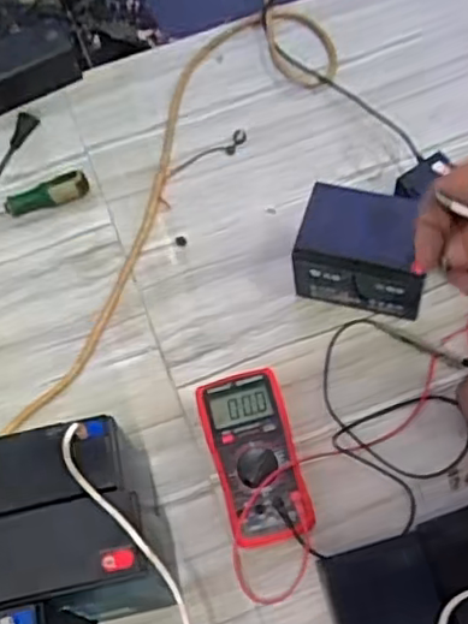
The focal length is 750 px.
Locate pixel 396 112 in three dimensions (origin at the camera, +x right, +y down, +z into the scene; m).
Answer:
(0.216, -0.260, 1.020)

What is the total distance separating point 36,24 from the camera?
3.533 ft

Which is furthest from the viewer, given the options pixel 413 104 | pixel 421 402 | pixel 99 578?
pixel 413 104

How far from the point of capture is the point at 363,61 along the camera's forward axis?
1057 mm

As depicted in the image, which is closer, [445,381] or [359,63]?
[445,381]

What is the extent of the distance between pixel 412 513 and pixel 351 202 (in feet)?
1.117

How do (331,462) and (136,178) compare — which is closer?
(331,462)

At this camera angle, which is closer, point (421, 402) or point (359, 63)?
point (421, 402)

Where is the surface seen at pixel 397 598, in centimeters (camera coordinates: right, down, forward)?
(14.5, 25.3, 63.1)

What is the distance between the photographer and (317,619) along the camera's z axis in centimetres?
72.4

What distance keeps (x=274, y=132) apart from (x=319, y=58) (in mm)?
131

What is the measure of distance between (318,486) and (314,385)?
0.407 ft

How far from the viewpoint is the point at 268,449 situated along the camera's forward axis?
0.766 meters

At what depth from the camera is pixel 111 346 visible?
902 millimetres

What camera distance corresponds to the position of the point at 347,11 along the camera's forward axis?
1111mm

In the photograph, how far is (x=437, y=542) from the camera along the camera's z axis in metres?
0.649

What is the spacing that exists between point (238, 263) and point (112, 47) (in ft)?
1.315

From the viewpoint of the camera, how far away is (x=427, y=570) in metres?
0.638

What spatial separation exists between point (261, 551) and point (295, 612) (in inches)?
2.80

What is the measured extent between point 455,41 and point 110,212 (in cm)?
52.4

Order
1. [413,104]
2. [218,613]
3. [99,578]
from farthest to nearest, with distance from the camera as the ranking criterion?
[413,104] > [218,613] > [99,578]

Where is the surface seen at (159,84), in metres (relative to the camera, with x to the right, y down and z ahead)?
(-0.097, -0.300, 1.074)

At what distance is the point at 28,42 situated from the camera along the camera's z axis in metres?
1.076
